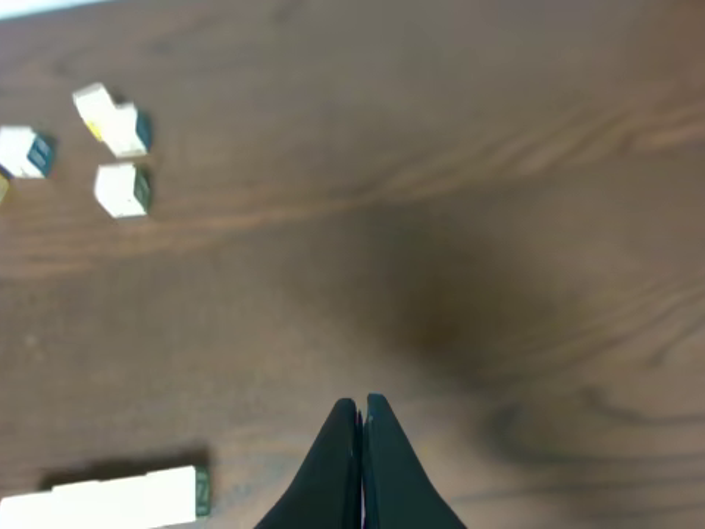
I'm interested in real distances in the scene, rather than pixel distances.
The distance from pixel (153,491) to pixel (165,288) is 15.2 cm.
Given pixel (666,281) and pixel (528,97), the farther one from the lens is pixel (528,97).
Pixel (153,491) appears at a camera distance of 29.0 cm.
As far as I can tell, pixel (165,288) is 38.0 cm from the camera.
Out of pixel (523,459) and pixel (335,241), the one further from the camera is pixel (335,241).
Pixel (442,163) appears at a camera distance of 41.7 cm.
